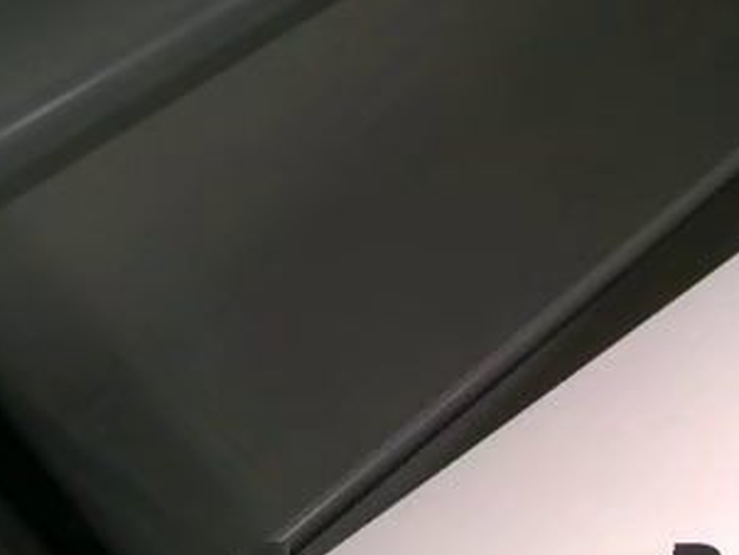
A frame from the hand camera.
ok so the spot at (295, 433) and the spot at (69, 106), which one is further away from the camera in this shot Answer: The spot at (295, 433) sits farther back.
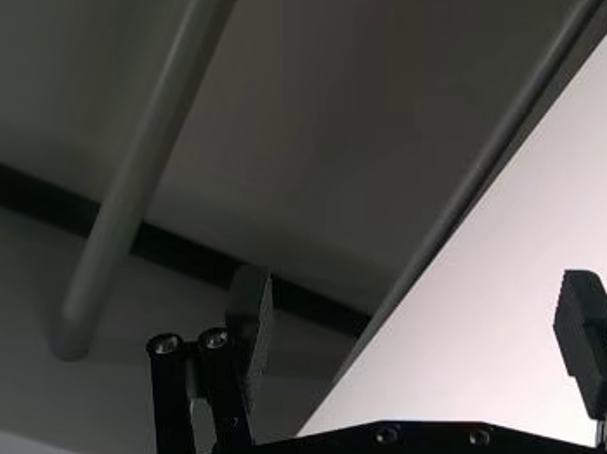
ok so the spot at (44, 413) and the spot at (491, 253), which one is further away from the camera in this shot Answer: The spot at (44, 413) sits farther back.
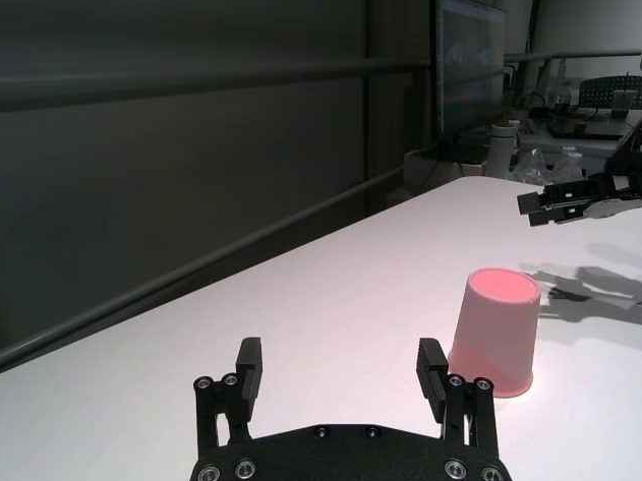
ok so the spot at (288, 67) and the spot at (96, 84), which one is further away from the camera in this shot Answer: The spot at (288, 67) sits farther back.
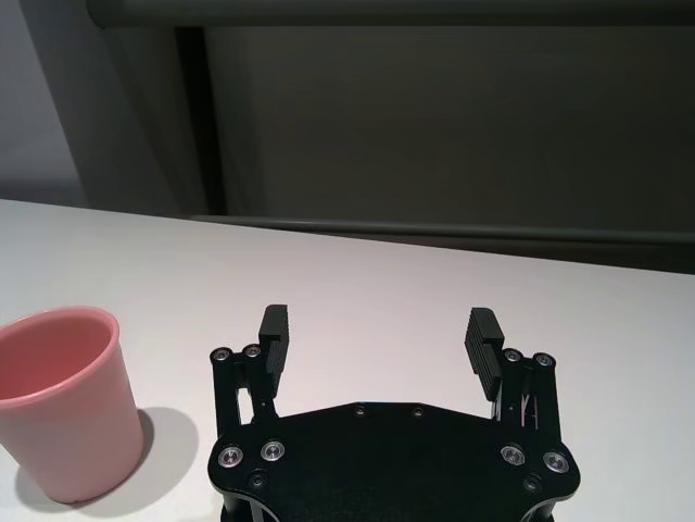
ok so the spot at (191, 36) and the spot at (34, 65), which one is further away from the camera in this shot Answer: The spot at (191, 36) sits farther back.
